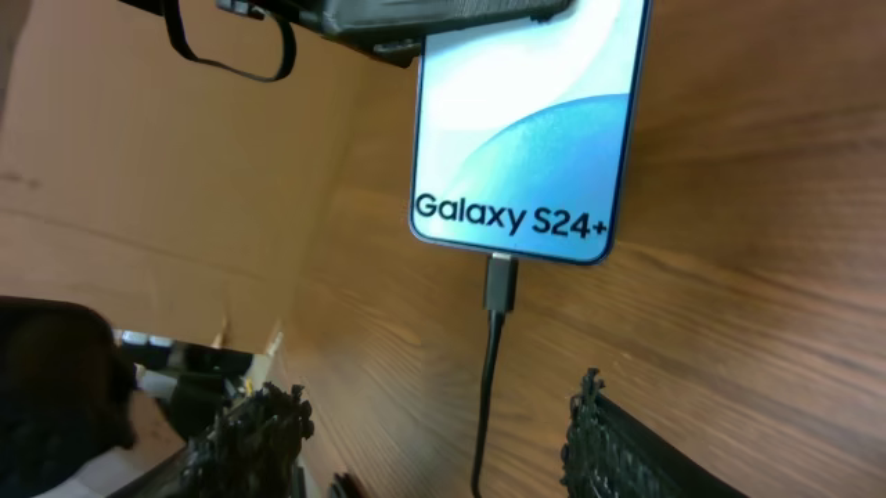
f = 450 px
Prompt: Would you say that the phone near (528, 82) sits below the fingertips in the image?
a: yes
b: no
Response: b

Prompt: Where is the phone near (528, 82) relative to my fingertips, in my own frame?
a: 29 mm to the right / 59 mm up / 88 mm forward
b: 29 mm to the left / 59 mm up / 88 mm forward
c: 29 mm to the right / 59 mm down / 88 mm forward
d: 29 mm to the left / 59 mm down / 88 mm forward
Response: a

